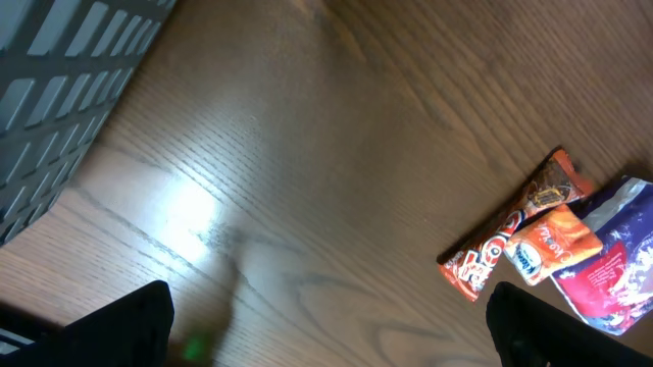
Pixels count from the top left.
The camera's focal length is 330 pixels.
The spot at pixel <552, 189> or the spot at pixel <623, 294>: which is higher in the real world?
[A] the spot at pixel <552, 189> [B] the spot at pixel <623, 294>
B
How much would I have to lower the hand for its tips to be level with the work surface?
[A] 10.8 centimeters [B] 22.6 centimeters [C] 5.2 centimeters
B
